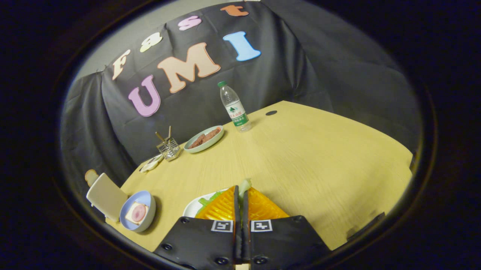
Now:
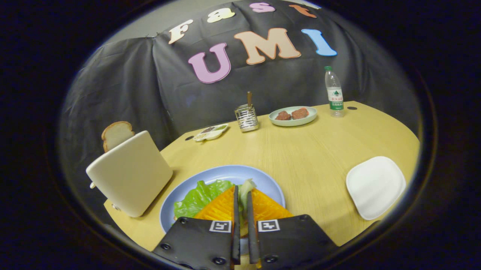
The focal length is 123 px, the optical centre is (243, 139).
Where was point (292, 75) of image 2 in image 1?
[212, 93]
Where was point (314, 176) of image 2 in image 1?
[180, 202]
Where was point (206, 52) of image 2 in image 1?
[139, 86]
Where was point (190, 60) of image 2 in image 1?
[129, 97]
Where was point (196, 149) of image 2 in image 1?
[142, 178]
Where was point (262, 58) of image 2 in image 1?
[183, 84]
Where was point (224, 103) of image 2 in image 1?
[162, 132]
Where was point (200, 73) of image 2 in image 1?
[139, 108]
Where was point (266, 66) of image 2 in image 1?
[189, 89]
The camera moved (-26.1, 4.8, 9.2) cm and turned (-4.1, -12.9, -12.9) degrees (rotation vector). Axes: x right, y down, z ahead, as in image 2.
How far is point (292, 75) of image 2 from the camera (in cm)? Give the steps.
Same point in image 1: (212, 93)
Lens distortion: too large to triangulate
Depth ≈ 63.6 cm
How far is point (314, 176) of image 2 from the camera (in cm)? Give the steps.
Same point in image 1: (180, 202)
Lens distortion: too large to triangulate
Depth ≈ 19.0 cm
